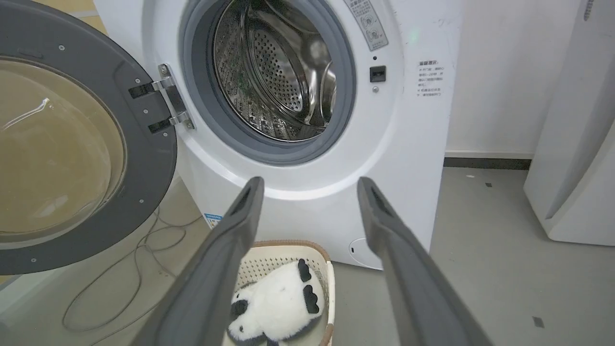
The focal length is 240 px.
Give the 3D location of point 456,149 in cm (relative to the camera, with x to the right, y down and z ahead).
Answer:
(53.8, -7.4, 84.2)

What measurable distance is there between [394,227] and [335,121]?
0.334 m

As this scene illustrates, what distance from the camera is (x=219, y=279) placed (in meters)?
0.066

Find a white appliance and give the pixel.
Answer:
(576, 144)

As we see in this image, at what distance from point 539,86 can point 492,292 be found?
23.51 inches

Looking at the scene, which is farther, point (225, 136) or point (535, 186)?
point (535, 186)

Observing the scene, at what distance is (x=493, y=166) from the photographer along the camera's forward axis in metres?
0.821

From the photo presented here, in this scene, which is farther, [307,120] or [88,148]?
[307,120]

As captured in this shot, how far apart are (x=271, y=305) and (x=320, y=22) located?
0.492m

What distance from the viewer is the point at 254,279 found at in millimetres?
588

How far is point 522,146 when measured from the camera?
0.755m

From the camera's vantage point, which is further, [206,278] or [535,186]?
[535,186]

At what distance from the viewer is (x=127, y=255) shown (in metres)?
0.816

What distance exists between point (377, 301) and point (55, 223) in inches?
25.46

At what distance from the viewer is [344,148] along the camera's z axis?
16.84 inches

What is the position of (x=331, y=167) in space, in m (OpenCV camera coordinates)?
(0.049, -0.005, 0.460)

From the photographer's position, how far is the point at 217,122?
499 mm

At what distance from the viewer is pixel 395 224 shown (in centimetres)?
8.4
